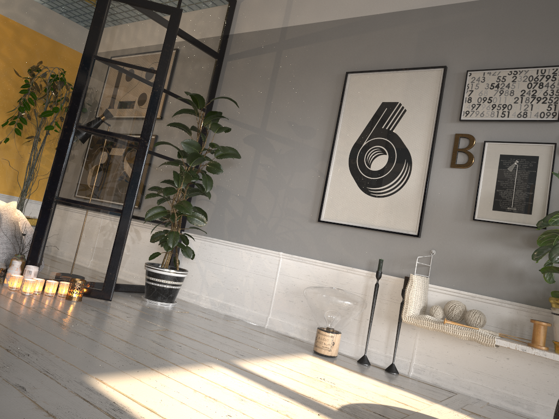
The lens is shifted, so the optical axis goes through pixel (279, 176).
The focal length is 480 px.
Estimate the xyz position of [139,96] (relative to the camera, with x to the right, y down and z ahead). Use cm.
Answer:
(-108, -62, 372)

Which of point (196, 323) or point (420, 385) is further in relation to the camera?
point (196, 323)

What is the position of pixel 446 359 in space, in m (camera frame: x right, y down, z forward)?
(1.04, 1.14, 3.01)

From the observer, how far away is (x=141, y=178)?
3637 millimetres

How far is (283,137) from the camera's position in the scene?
4177 mm

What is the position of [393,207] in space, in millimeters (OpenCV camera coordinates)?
(809, 220, 3419)

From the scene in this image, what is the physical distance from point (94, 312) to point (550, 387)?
2.71 meters

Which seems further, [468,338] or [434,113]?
[434,113]

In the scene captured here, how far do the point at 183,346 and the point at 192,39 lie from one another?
9.52ft

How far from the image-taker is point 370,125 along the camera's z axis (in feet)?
12.1

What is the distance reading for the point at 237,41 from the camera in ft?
15.7

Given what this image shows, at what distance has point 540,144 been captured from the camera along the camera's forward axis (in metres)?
2.97

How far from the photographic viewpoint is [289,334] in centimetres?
366

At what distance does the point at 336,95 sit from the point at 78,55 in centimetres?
411

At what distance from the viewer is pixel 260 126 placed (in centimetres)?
436

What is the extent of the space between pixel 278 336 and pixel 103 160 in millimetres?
1841

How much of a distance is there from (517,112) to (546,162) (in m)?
0.38

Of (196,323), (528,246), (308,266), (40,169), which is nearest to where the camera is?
(528,246)

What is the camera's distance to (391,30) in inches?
149

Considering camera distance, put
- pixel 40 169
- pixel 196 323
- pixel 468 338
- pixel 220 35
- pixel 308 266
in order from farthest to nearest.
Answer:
1. pixel 40 169
2. pixel 220 35
3. pixel 308 266
4. pixel 196 323
5. pixel 468 338

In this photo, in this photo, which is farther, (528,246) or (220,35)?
(220,35)

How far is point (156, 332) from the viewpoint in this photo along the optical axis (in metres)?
2.86

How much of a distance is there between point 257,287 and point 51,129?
3014mm
